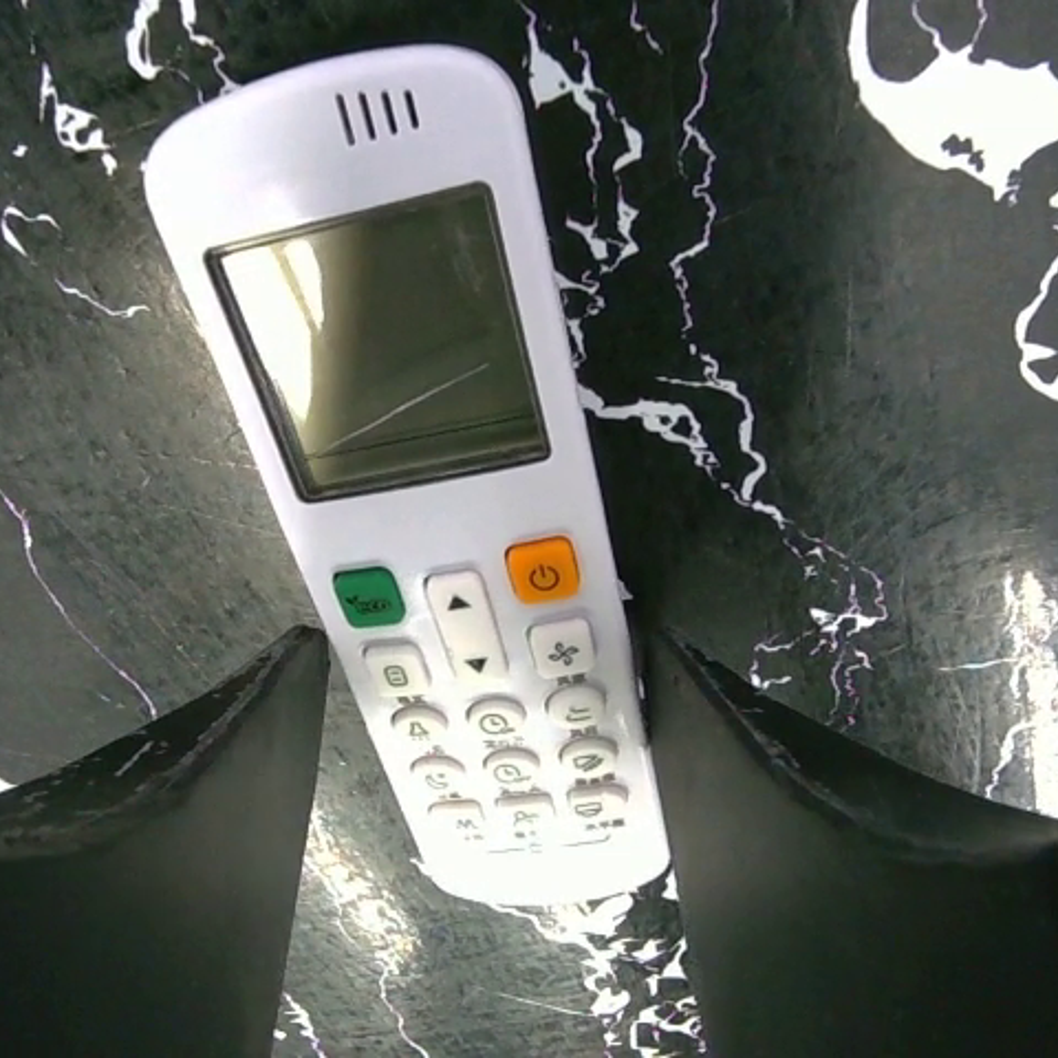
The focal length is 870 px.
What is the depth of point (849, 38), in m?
0.107
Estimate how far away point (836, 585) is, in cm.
15.0
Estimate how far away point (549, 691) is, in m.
0.136
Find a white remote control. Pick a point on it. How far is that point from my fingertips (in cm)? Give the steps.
Where the fingertips would meet: pixel (487, 651), depth ≈ 14.9 cm
White remote control: pixel (349, 214), depth ≈ 10.1 cm
Forward = object depth - fingertip depth = 10.1 - 14.9 = -4.8 cm
Right of the fingertips ≈ -1.6 cm
Down from the fingertips ≈ -5.7 cm
Distance = sqrt(forward^2 + right^2 + down^2) = sqrt((-4.8)^2 + (-1.6)^2 + (-5.7)^2) = 7.6 cm
